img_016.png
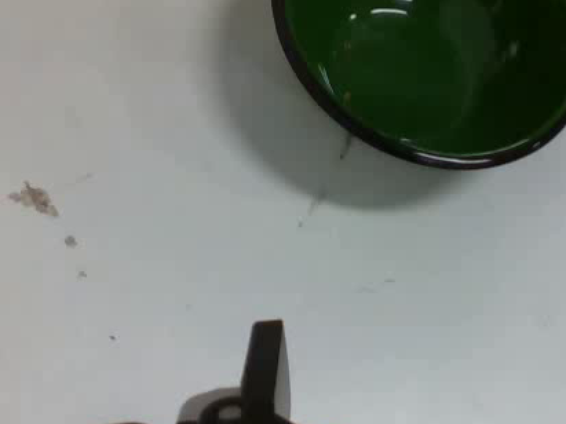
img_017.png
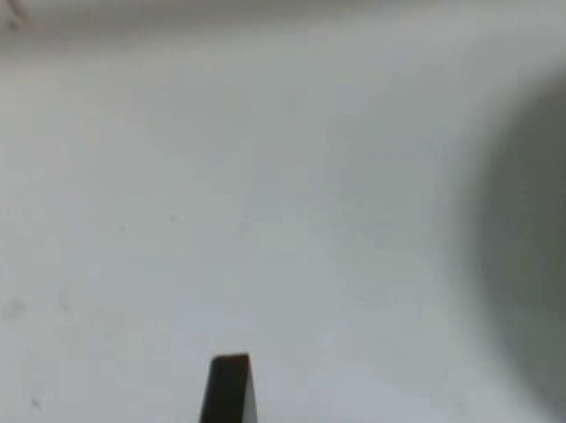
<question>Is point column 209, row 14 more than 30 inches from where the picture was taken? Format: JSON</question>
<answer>{"result": false}</answer>
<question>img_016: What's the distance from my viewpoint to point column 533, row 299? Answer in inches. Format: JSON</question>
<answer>{"result_in": 15.5}</answer>
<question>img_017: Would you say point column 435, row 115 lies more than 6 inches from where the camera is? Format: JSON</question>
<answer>{"result": true}</answer>
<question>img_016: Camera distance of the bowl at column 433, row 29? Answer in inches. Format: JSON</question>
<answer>{"result_in": 17.0}</answer>
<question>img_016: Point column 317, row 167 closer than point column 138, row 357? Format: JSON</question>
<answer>{"result": false}</answer>
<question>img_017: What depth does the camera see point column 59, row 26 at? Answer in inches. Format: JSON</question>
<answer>{"result_in": 14.1}</answer>
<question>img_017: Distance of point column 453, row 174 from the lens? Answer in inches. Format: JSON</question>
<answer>{"result_in": 13.8}</answer>
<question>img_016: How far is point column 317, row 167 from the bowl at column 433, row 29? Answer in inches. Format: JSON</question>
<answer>{"result_in": 4.0}</answer>
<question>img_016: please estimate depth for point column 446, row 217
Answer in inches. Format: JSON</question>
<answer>{"result_in": 15.8}</answer>
